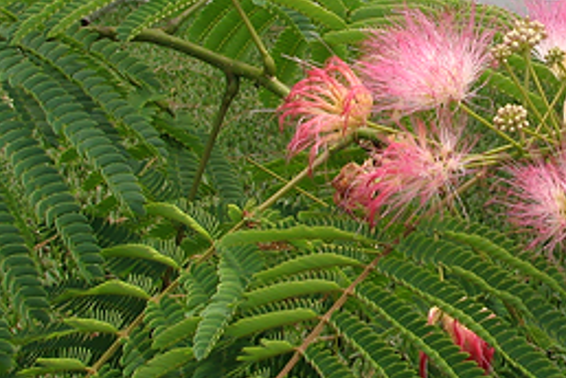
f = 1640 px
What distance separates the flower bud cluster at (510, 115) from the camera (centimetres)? 56.2
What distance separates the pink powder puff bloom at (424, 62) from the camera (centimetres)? 59.5
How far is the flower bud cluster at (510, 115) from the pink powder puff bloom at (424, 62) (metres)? 0.047
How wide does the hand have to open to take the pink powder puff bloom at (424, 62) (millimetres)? 48
